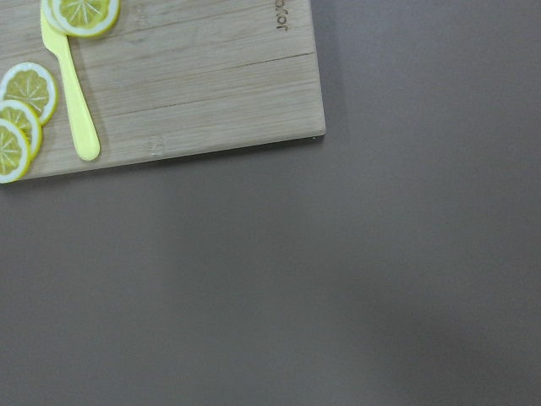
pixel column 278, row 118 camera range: 12.5 inches
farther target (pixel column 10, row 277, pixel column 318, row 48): pixel column 10, row 277
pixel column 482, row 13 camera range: 11.9 inches
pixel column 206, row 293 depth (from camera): 13.7 inches
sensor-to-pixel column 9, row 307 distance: 14.8 inches
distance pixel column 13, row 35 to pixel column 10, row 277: 8.7 inches
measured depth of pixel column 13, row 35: 13.3 inches
